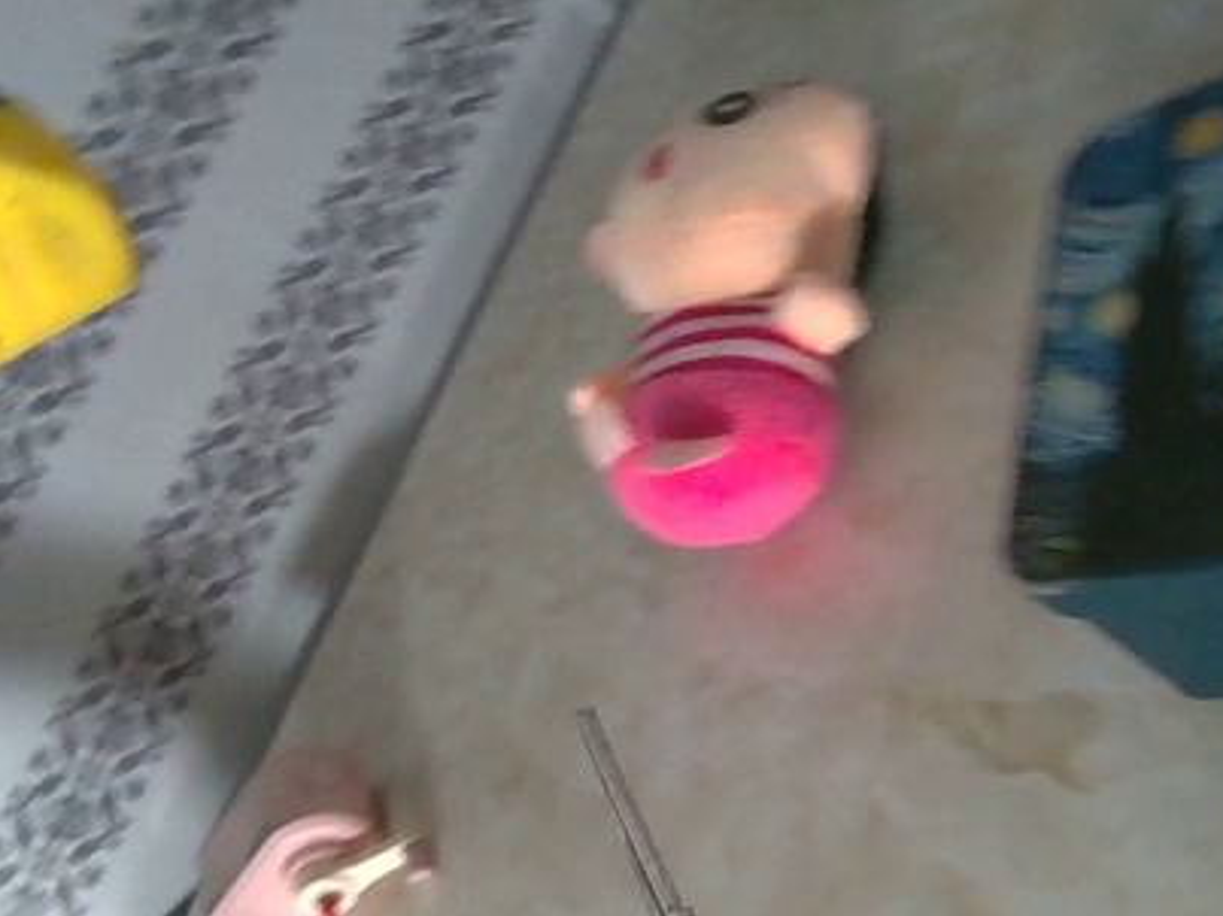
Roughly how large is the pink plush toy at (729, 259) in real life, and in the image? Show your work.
Physical span ≈ 16.4 cm
Edges: (701, 543), (746, 91)
Apparent span = √((746 − 701)² + (543 − 91)²) = 454 px
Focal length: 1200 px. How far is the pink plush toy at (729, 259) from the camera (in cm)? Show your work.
Depth = focal length × physical span / apparent span = 1200 × 16.4 / 454 = 43.3 cm
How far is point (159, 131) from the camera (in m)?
0.69
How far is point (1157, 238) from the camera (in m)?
0.27
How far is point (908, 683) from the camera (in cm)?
37.4
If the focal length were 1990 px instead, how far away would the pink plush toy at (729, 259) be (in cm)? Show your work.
Depth = focal length × physical span / apparent span = 1990 × 16.4 / 454 = 71.9 cm
